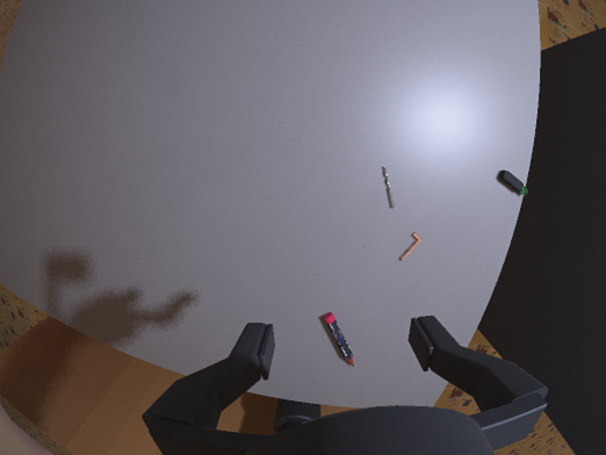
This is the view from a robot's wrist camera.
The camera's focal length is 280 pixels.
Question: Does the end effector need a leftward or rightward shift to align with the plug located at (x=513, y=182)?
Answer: Right.

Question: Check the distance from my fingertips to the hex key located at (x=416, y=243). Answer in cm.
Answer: About 27.8 cm.

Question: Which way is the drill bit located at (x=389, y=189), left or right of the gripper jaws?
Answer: Right.

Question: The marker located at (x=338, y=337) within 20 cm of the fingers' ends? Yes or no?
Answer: No.

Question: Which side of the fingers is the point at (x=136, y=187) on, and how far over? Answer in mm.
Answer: Left 267 mm.

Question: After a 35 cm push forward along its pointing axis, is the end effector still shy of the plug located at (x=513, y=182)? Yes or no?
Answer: No.

